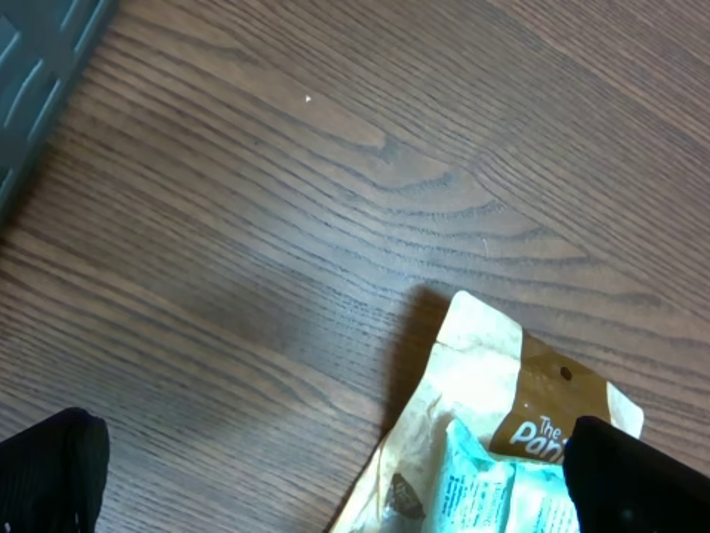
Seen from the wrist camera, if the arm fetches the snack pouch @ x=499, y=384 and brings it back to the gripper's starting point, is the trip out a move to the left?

no

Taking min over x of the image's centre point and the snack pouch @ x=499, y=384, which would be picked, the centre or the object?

the centre

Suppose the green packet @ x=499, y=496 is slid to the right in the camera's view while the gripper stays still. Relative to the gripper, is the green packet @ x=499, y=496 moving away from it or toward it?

away from it

